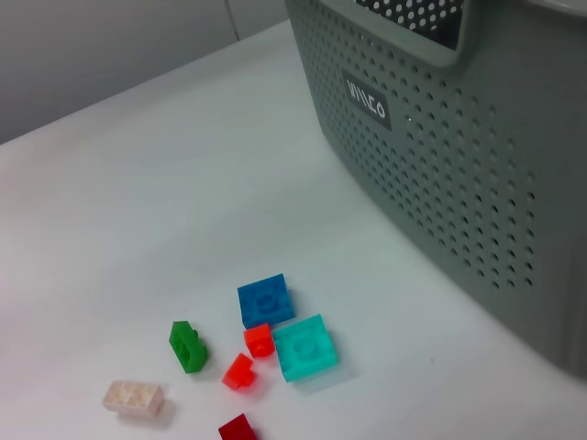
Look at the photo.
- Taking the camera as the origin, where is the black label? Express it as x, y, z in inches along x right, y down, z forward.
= (1.6, -2.7, 12.3)
